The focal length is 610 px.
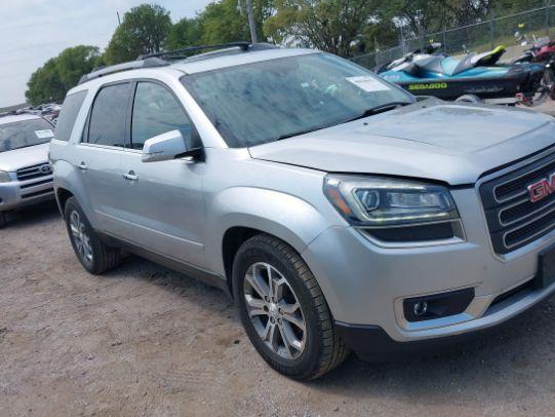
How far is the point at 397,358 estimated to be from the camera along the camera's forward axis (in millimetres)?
3014

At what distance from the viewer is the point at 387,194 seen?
2873 mm

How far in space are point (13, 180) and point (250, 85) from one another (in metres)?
6.56

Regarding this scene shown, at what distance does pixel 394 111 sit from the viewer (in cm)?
407

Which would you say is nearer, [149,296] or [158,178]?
[158,178]

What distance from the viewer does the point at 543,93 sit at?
1019 centimetres

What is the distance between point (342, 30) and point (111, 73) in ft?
179

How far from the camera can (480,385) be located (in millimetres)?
3124

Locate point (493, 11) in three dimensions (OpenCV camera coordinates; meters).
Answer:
(17.86, -16.21, 50.78)

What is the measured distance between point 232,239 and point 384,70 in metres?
8.98

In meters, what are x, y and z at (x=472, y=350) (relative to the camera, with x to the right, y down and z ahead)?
(1.11, 0.81, 3.46)

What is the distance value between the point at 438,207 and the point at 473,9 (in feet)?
199

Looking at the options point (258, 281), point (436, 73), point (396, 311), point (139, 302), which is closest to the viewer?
point (396, 311)

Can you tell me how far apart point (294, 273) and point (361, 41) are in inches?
2320

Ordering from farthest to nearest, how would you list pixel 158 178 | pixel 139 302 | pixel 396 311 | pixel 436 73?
pixel 436 73, pixel 139 302, pixel 158 178, pixel 396 311

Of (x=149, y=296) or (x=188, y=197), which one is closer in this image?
(x=188, y=197)

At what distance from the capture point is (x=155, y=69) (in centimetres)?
450

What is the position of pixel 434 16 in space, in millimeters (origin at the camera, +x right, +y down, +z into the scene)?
(14910, -18164, 58522)

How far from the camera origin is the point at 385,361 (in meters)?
3.06

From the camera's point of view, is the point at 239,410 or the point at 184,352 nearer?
the point at 239,410

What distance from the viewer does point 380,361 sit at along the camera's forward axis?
3.06 meters

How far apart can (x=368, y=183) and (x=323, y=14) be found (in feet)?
183

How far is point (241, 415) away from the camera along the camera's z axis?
128 inches
